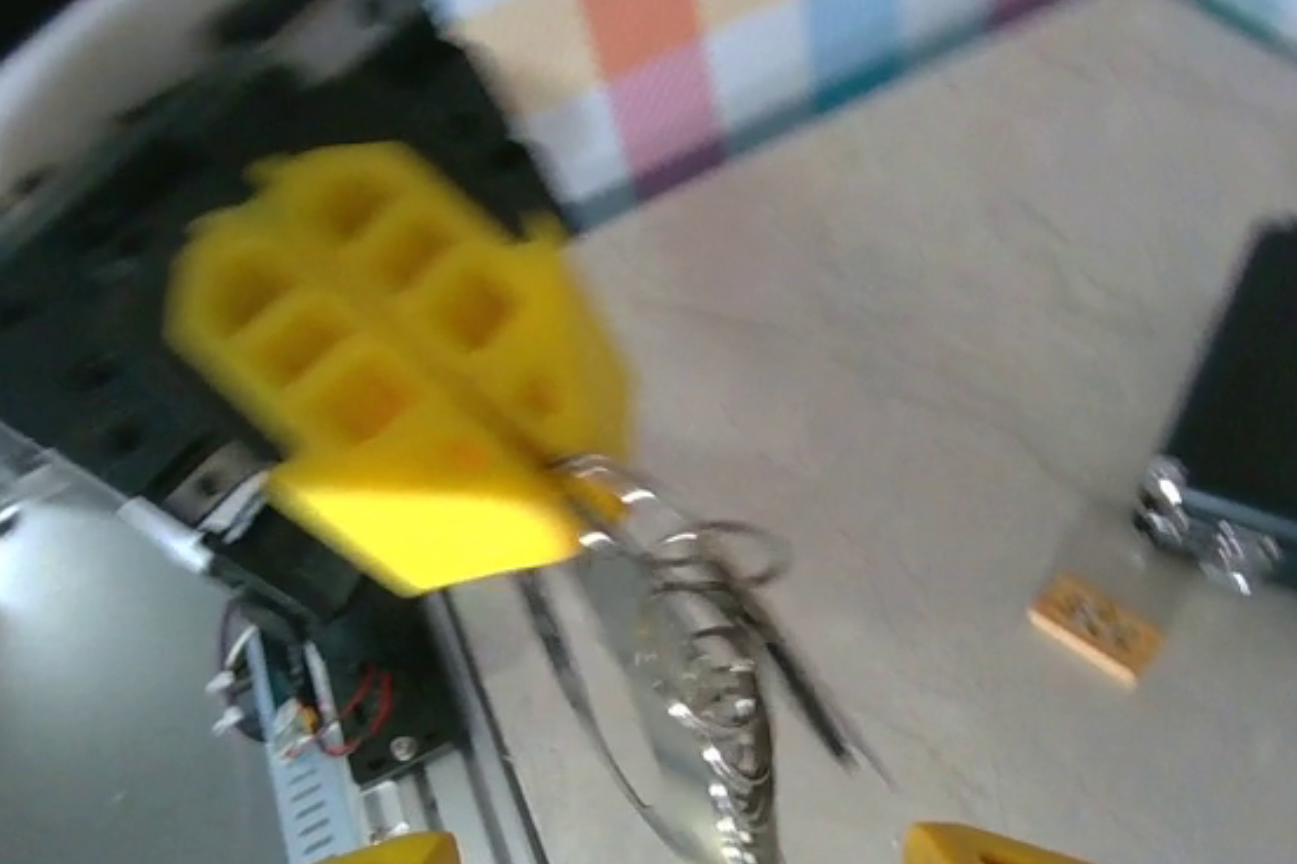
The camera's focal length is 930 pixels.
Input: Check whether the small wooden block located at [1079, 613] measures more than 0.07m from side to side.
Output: no
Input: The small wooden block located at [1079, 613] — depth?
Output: 47.8cm
